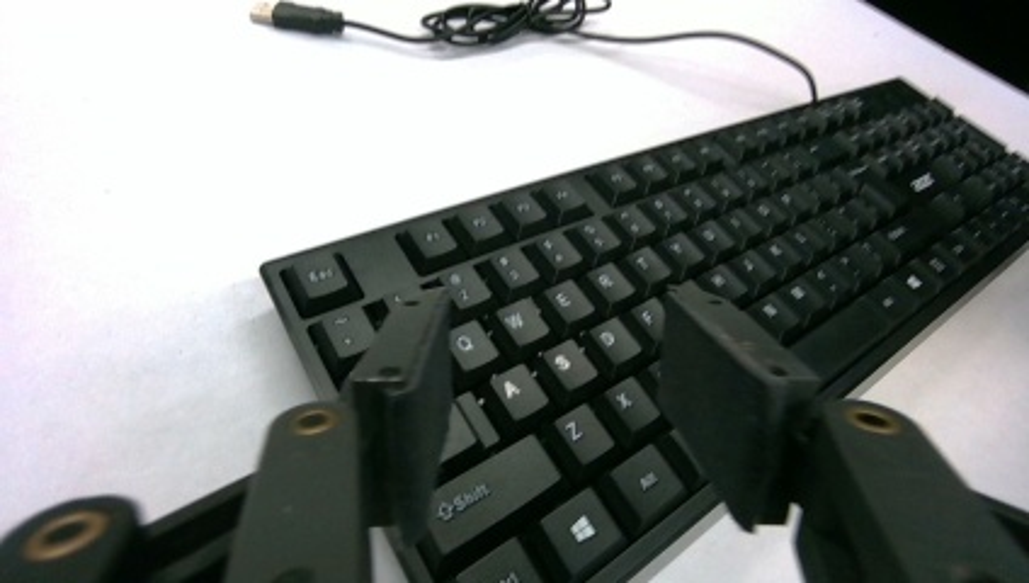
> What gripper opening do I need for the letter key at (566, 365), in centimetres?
1.5 cm
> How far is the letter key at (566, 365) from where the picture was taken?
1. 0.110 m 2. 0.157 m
2.
